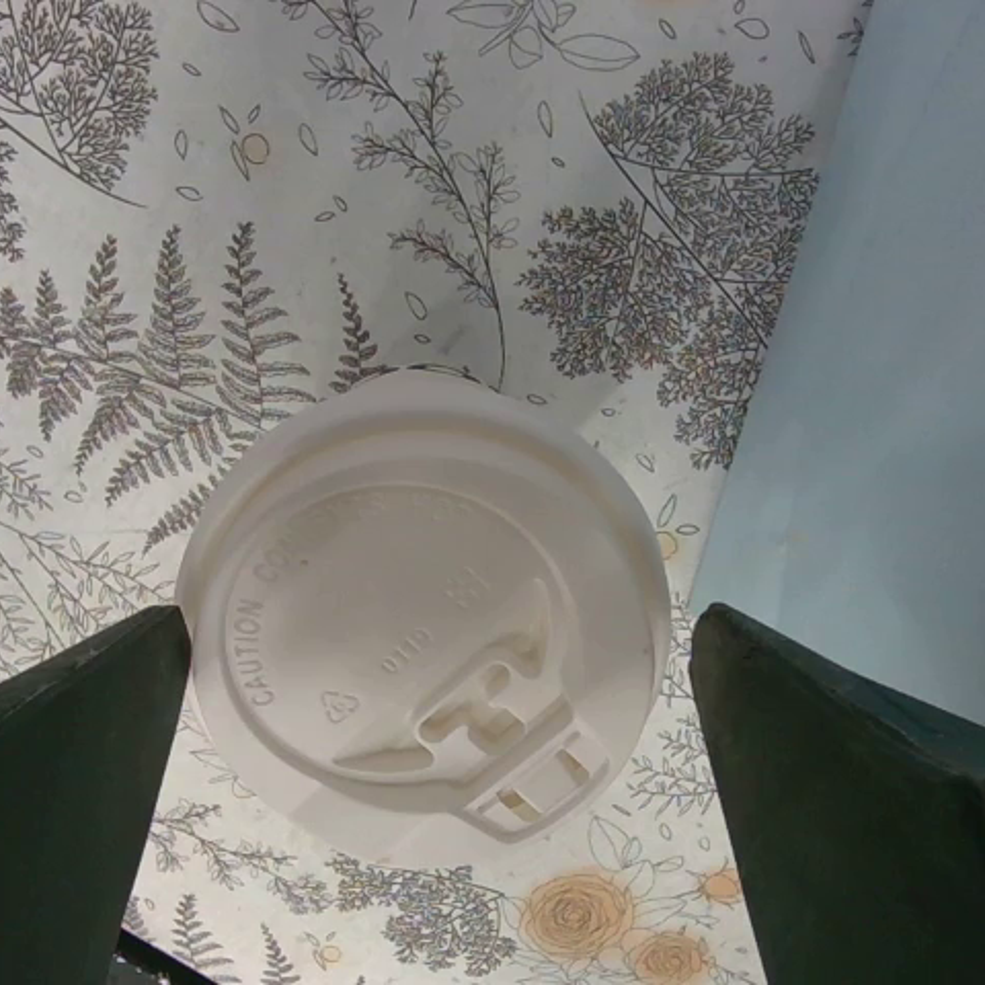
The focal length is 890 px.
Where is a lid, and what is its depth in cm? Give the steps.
Position in the image: (427, 606)
Edge pixels: (207, 507), (636, 738)
Size in pixels = √((636 − 207)² + (738 − 507)²) = 487 px
True size ≈ 8.1 cm
Depth = focal length × true size / size in pixels = 890 × 8.1 / 487 = 14.8 cm
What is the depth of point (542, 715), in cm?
14.8
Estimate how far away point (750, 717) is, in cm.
11.9
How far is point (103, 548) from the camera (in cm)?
27.0
